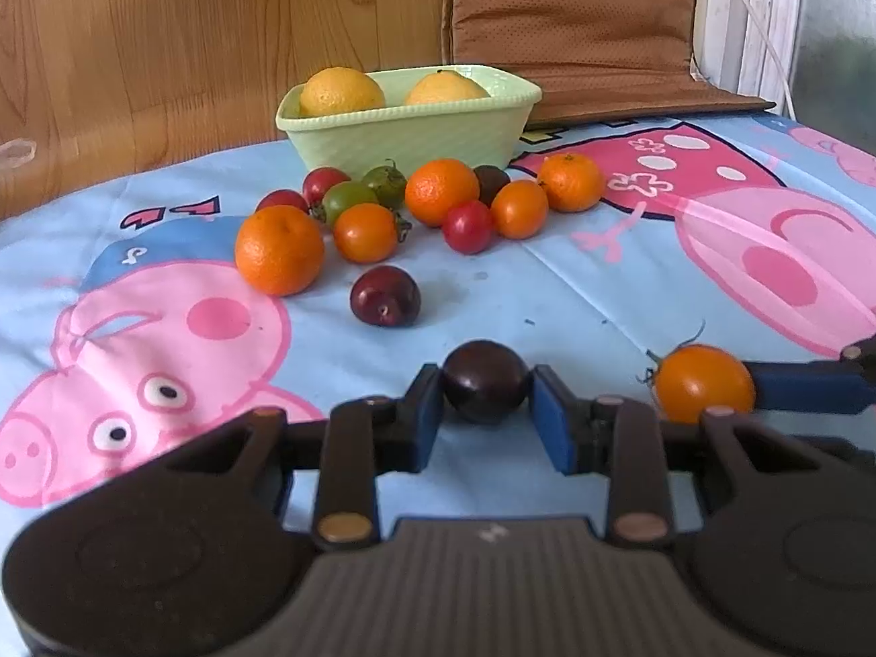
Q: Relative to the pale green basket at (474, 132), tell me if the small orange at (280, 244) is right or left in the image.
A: left
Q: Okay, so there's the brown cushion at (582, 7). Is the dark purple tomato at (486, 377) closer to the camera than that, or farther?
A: closer
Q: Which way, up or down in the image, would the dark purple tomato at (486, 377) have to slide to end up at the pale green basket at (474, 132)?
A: up
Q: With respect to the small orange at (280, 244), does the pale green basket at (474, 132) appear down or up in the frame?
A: up
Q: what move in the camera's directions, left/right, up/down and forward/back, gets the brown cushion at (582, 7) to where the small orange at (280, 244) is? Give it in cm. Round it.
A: 19 to the left, then 29 down, then 33 back
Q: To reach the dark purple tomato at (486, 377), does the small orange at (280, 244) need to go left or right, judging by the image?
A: right
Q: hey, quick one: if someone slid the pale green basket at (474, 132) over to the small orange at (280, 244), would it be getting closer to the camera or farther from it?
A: closer
